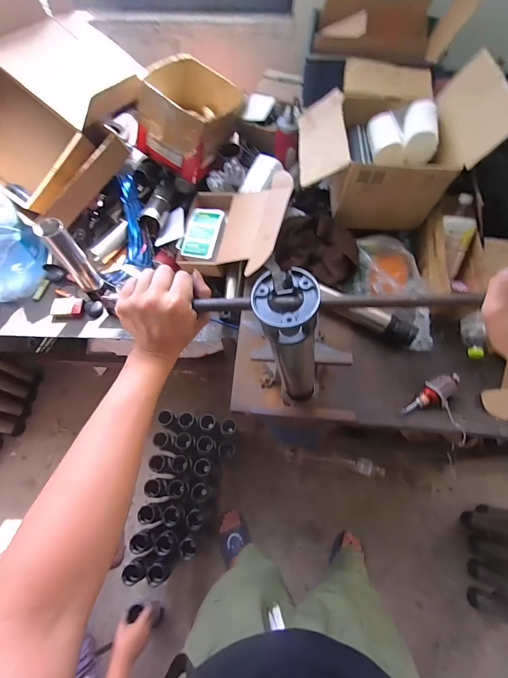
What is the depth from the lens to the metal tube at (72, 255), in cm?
89.1
